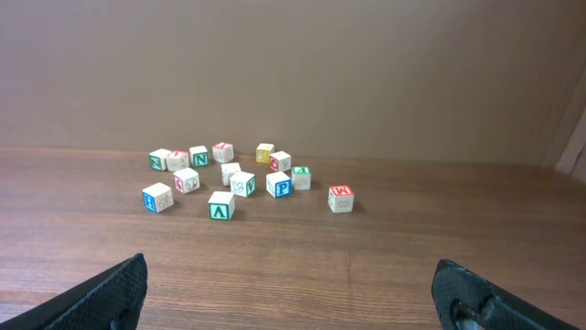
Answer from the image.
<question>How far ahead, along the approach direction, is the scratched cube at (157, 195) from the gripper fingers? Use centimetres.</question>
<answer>Around 29.9 centimetres to go.</answer>
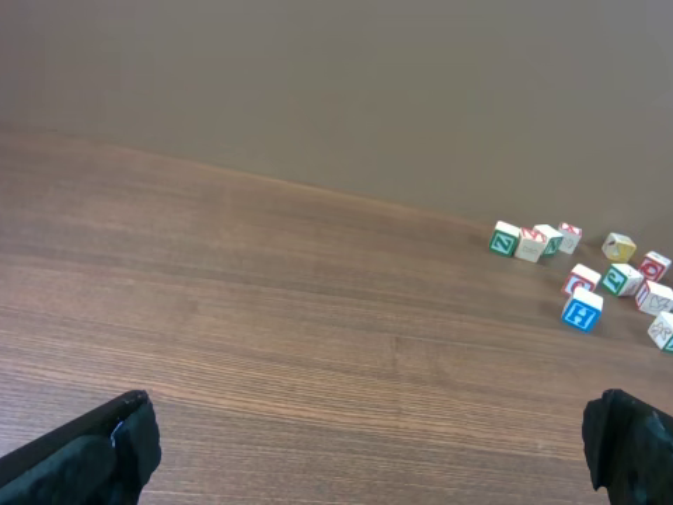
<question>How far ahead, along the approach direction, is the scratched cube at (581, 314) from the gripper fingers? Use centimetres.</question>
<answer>Around 31.6 centimetres to go.</answer>
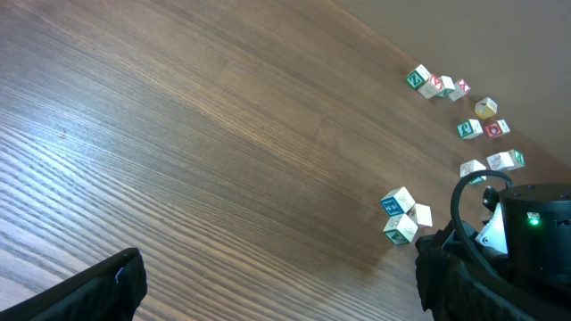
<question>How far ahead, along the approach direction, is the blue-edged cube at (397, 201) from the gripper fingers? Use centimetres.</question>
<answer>Around 26.8 centimetres to go.</answer>
